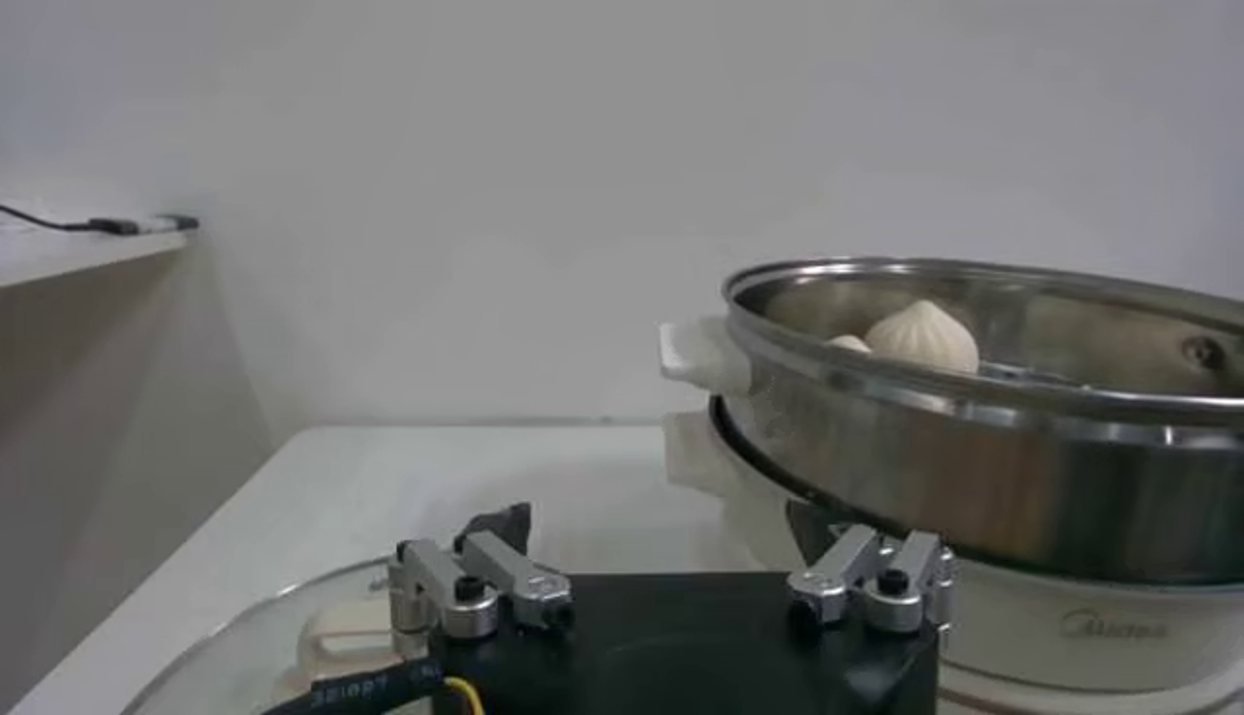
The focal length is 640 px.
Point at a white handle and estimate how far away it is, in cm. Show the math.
Pixel: (706, 360)
Edges: (661, 356), (747, 356)
Apparent size = 747 − 661 = 86 px
Physical size ≈ 4.4 cm
Distance from the camera = focal length × physical size / apparent size = 640 × 4.4 / 86 = 32.7 cm
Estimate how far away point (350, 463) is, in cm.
60.7
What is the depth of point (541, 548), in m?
0.491
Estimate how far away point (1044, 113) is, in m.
0.631
